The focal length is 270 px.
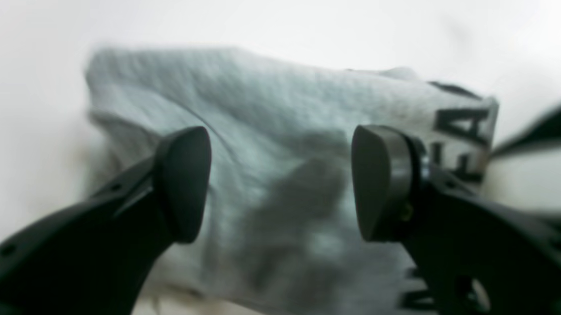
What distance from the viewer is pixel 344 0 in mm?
192

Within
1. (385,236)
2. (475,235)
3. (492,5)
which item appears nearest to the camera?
(475,235)

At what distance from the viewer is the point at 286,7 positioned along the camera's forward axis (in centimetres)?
19.8

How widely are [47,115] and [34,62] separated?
47mm

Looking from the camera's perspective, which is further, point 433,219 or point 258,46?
point 258,46

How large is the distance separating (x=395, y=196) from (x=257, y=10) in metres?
0.18

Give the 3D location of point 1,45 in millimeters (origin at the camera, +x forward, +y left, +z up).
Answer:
(230, 233, 94)

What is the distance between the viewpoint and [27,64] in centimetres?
22.4

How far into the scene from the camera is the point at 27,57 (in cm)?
22.6

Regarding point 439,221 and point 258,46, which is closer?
point 439,221

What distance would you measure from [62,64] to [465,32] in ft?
0.98

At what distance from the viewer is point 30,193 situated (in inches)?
8.39

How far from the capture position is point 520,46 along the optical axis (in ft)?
0.56

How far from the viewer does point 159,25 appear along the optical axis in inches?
8.39

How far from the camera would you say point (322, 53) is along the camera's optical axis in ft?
0.63

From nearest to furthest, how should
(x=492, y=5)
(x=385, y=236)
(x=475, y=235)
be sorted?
(x=475, y=235) < (x=385, y=236) < (x=492, y=5)

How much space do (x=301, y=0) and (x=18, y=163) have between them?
0.25 m

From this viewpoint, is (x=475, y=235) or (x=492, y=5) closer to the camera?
(x=475, y=235)

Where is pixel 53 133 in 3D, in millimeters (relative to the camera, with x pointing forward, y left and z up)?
(215, 176, 19)

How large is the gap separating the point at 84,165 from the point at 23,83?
88mm

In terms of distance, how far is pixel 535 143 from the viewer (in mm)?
168

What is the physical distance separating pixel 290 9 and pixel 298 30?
0.02m

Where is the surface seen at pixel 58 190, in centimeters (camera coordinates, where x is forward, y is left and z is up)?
(21.0, 16.8, -2.5)
